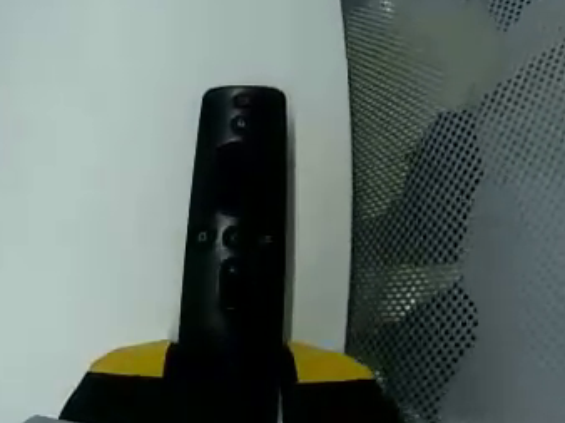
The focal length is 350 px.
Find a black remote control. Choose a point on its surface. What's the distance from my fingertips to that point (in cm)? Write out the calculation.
Where the fingertips would meet: pixel (224, 302), depth: about 12.4 cm
Black remote control: pixel (223, 365), depth: about 10.4 cm
Ahead = object depth - fingertip depth = 10.4 - 12.4 = -2.0 cm
Right of the fingertips: about 0.0 cm
Down from the fingertips: about 1.5 cm
Total distance = sqrt(ahead^2 + right^2 + down^2) = sqrt((-2.0)^2 + 0.0^2 + 1.5^2) = 2.5 cm
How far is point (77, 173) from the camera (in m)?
0.147
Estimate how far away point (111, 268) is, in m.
0.135
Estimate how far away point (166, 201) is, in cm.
14.8
